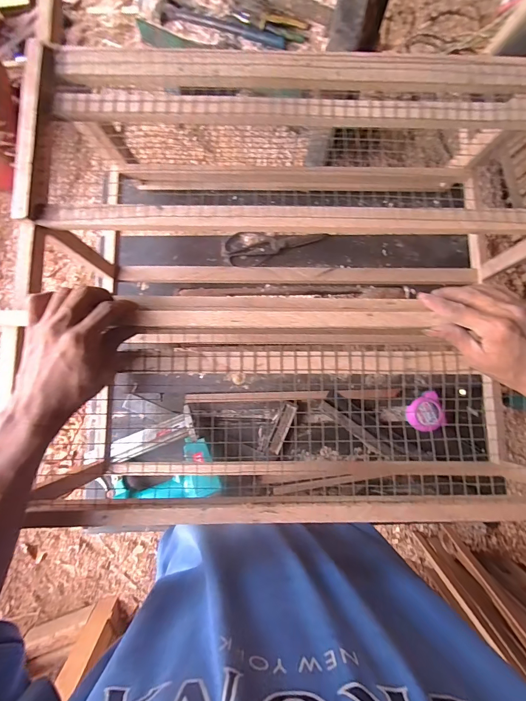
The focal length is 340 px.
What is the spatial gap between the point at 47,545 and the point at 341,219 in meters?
1.61

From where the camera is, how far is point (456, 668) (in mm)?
244

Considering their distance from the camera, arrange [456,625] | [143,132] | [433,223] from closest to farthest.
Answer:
[456,625]
[433,223]
[143,132]

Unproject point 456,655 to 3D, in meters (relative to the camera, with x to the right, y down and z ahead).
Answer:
(0.149, 0.232, 0.257)

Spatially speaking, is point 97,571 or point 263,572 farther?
point 97,571

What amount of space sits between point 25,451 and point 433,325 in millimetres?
411

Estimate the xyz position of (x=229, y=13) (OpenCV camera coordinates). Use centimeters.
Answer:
(-8.4, -89.6, 89.1)

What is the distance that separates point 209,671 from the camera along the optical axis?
228 millimetres

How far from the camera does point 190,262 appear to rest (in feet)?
2.27

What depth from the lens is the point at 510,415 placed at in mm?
530

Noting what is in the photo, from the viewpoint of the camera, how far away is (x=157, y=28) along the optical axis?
89.7cm

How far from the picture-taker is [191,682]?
8.71 inches

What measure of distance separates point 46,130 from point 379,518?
0.57 m

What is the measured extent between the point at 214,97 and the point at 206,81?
1.03 inches

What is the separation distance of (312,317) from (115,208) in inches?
10.24

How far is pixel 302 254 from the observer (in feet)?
2.24

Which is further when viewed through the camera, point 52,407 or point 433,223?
point 433,223

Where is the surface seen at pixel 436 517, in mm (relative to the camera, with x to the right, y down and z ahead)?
(176, 168, 337)

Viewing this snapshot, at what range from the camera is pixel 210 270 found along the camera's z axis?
595 mm

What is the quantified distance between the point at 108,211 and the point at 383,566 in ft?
1.68

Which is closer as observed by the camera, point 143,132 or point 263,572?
point 263,572

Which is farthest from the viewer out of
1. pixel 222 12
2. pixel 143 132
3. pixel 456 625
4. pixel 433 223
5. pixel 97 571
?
pixel 97 571

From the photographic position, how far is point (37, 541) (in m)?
1.38
